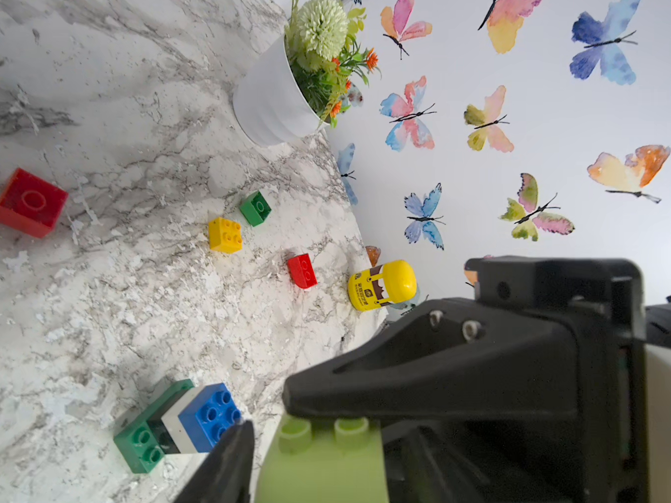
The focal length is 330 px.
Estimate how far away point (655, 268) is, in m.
0.626
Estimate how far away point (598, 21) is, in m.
0.586
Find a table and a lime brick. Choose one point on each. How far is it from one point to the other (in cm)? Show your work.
Table: pixel (1, 358), depth: about 20.8 cm
Lime brick: pixel (324, 481), depth: about 7.3 cm
Difference in the image plane: about 20.3 cm
Depth difference = 20.8 - 7.3 = 13.5 cm
Distance = sqrt(difference in the image plane^2 + depth difference^2) = sqrt(20.3^2 + 13.5^2) = 24.4 cm
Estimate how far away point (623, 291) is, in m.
0.087
